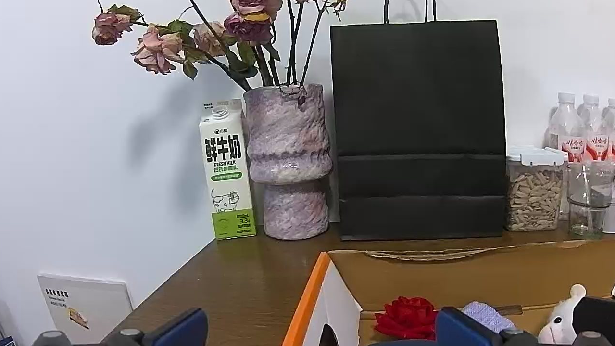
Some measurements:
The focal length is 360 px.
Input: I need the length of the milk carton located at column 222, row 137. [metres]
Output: 0.236 metres
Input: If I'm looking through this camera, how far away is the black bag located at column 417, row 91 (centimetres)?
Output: 48.8 centimetres
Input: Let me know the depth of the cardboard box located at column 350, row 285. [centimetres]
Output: 33.5 centimetres
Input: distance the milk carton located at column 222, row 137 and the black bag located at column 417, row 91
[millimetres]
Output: 317 millimetres
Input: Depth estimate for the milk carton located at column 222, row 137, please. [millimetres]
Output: 568 millimetres
